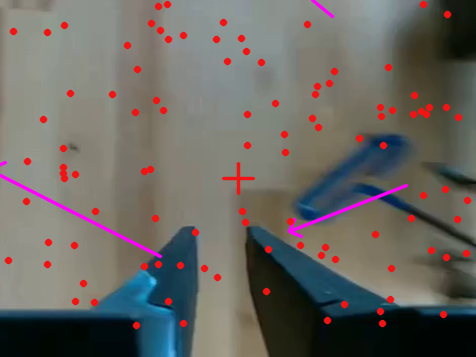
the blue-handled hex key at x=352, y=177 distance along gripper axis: 0.157 m
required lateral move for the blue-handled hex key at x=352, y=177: right
